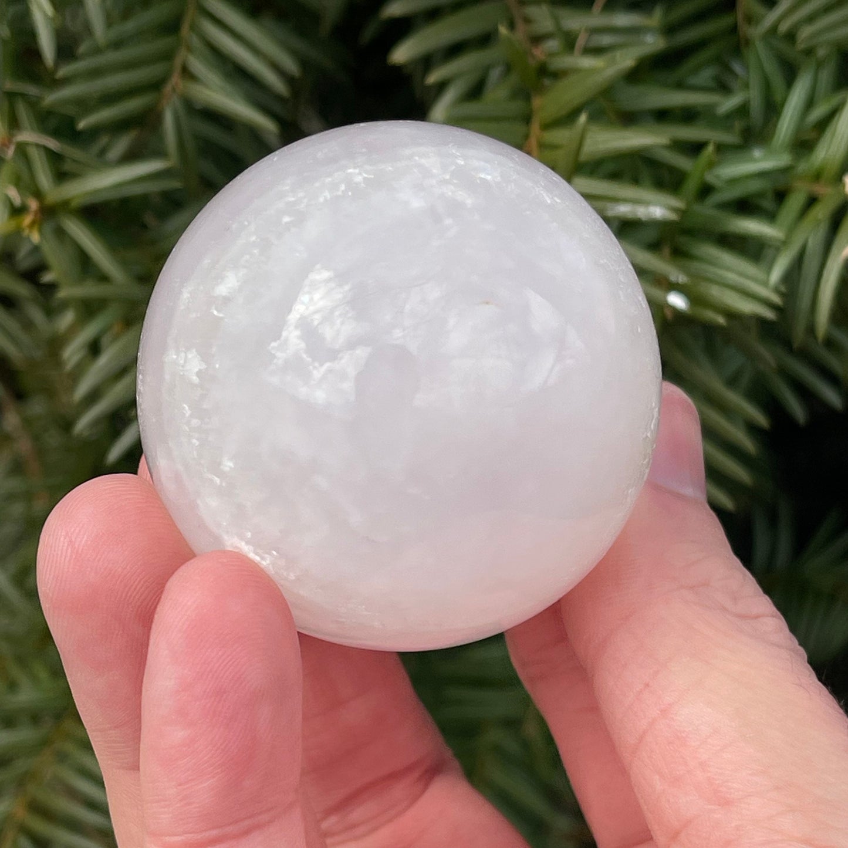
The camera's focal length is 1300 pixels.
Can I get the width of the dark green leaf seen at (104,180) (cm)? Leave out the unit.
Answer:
0.3
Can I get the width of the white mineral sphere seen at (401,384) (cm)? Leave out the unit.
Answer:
6.2
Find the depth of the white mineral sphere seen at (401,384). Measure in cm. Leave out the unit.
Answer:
15.0
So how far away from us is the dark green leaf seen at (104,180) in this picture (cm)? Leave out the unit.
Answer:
18.1
